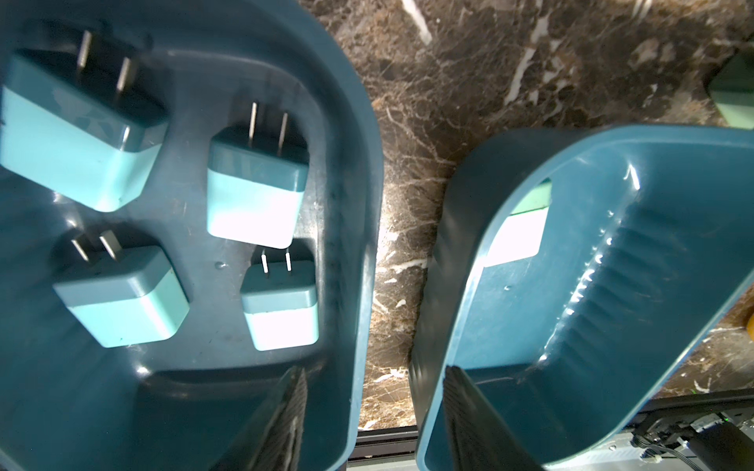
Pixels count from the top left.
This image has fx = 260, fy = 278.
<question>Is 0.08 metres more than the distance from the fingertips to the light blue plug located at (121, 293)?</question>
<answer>no</answer>
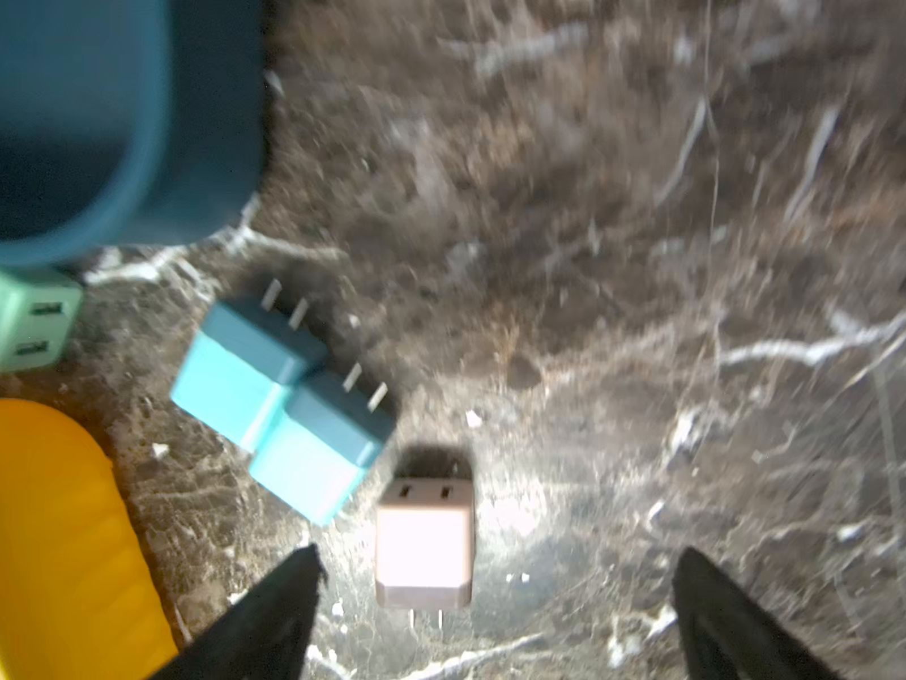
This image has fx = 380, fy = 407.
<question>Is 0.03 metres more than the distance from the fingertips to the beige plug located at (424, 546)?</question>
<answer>no</answer>
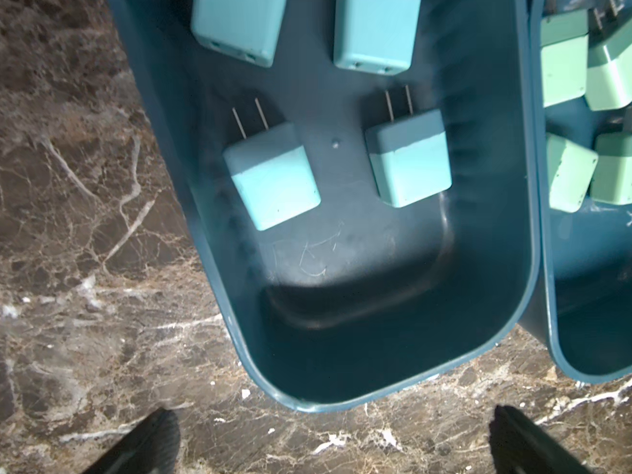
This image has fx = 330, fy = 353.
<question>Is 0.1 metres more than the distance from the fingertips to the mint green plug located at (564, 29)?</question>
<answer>no</answer>
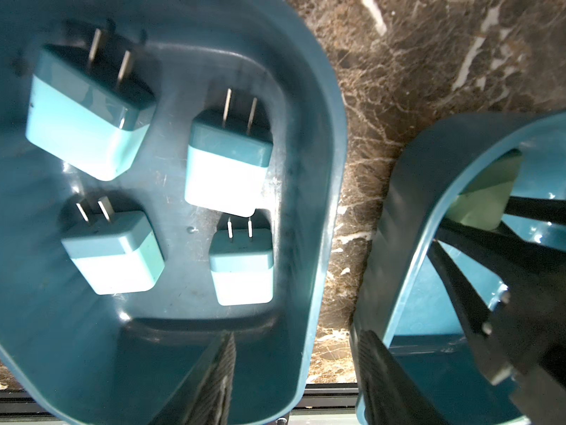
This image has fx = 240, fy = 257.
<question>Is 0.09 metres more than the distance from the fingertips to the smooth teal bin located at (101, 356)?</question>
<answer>no</answer>
